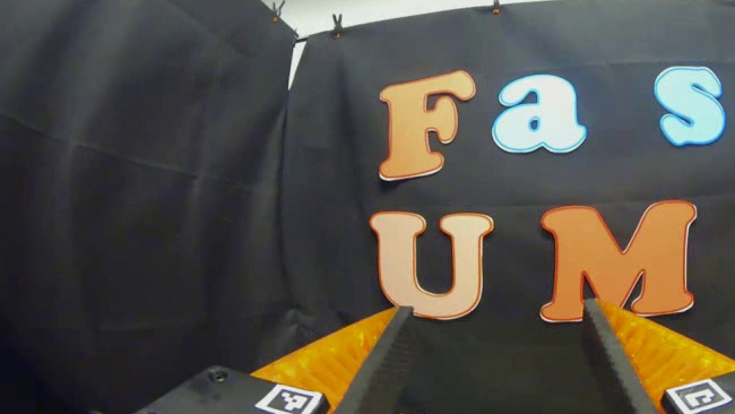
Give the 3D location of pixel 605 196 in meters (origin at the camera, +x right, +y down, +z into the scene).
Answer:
(0.510, -0.009, 0.664)

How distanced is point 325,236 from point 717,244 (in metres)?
1.006

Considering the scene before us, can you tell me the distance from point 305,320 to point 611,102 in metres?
1.032

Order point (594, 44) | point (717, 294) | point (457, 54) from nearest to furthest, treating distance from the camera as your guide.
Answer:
point (717, 294), point (594, 44), point (457, 54)

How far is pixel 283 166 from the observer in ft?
3.642

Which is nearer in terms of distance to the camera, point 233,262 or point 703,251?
point 703,251

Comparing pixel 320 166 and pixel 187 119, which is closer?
pixel 187 119

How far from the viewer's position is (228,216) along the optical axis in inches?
35.83

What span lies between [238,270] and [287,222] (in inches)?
9.35

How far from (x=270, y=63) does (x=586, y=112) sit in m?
1.039

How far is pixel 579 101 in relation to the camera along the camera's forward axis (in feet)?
2.361

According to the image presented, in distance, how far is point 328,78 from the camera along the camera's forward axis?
44.87 inches

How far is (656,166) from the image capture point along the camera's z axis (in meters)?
0.603

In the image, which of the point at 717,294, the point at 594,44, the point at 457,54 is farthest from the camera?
the point at 457,54

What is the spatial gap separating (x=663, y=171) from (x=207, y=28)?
1289mm

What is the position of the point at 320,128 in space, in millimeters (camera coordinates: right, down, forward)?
(-154, -267, 1104)

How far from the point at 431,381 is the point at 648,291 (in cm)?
60.7

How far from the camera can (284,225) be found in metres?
1.048

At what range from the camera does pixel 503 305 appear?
784 millimetres

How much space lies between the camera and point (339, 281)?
1.007 metres

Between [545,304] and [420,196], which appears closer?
[545,304]

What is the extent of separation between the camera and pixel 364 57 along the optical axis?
111.0 cm

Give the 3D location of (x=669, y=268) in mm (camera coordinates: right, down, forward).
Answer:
(622, 193, 573)
